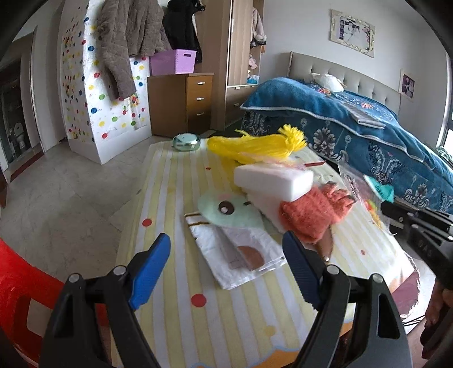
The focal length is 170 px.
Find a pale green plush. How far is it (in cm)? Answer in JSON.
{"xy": [226, 212], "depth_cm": 21.2}
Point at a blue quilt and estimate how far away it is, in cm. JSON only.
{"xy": [354, 122], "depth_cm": 42.0}
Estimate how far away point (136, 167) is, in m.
1.032
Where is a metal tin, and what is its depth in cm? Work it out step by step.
Position in the image: (187, 141)
Endpoints: (172, 142), (200, 142)
Size in pixels = 200 - 172 = 28 px
Real size ≈ 6.1 cm
Depth = focal length × real size / size in pixels = 170 × 6.1 / 28 = 37.0 cm
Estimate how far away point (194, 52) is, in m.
1.053
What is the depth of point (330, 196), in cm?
25.0
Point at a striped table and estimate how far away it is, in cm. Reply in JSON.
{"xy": [175, 181], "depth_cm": 27.7}
